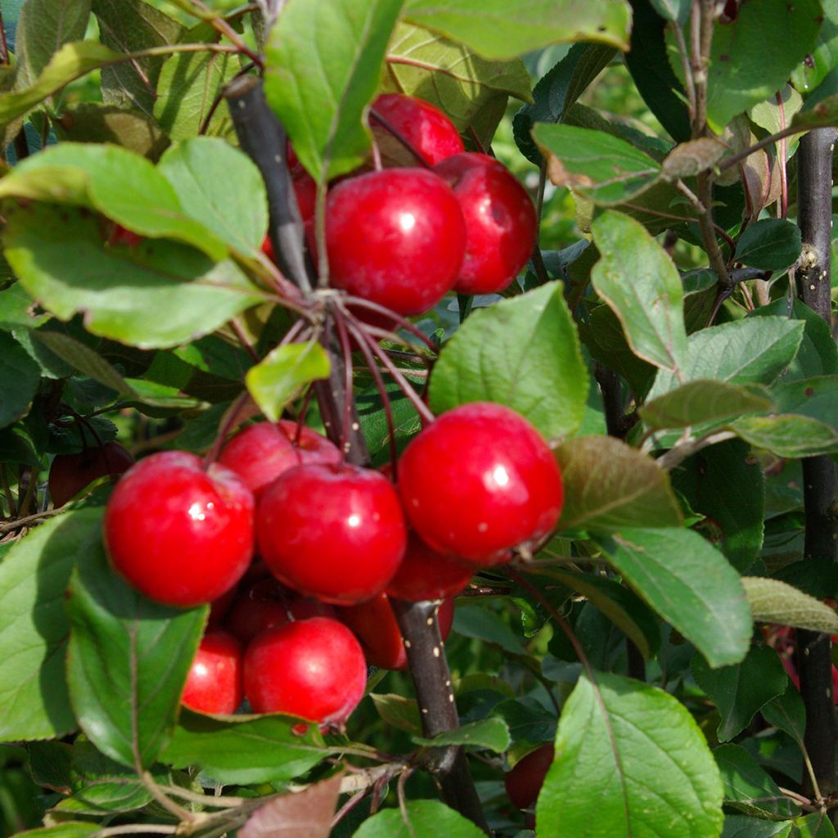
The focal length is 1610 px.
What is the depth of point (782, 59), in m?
0.444
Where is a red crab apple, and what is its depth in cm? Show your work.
Pixel: (480, 483)
Edges: (398, 471), (562, 494)
Span in pixels = √((562 − 398)² + (494 − 471)²) = 166 px
Real span ≈ 3.8 cm
Distance from the camera = focal length × real span ÷ span in pixels = 1610 × 3.8 ÷ 166 = 36.9 cm
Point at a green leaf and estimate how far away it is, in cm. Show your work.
Pixel: (127, 661)
Edges: (100, 542), (141, 765)
Span in pixels = √((141 − 100)² + (765 − 542)²) = 227 px
Real span ≈ 5.6 cm
Distance from the camera = focal length × real span ÷ span in pixels = 1610 × 5.6 ÷ 227 = 39.7 cm
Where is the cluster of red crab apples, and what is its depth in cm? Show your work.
Pixel: (321, 508)
Edges: (236, 709), (487, 155)
Span in pixels = √((487 − 236)² + (709 − 155)²) = 608 px
Real span ≈ 14.3 cm
Distance from the camera = focal length × real span ÷ span in pixels = 1610 × 14.3 ÷ 608 = 37.9 cm
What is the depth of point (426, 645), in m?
0.423
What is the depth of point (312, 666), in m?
0.405
